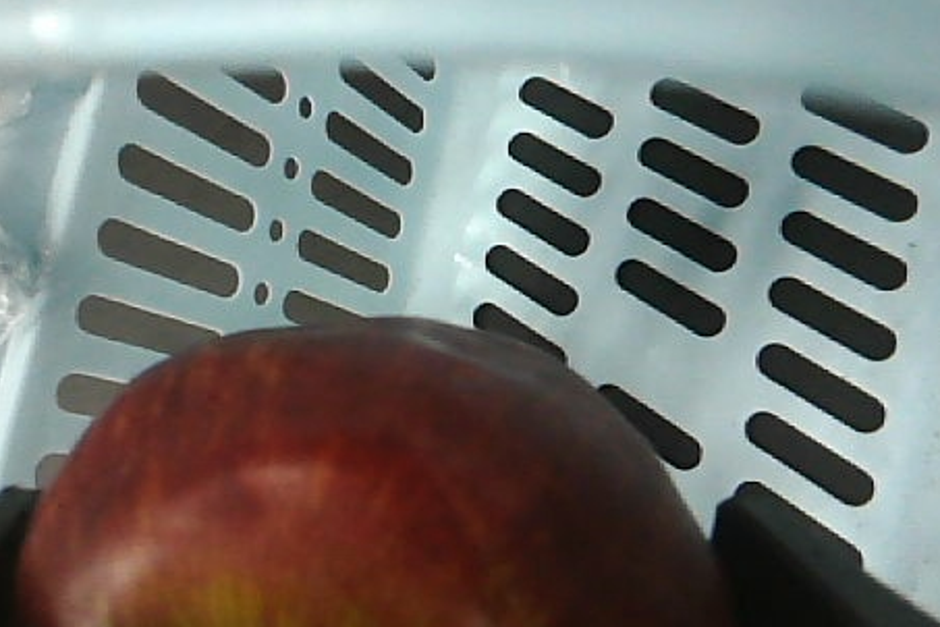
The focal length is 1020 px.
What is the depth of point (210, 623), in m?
0.08
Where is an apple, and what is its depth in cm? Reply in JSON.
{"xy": [364, 582], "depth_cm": 8.0}
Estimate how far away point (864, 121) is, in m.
0.27
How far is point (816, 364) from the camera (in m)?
0.26
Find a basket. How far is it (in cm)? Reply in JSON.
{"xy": [687, 121], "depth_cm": 28.4}
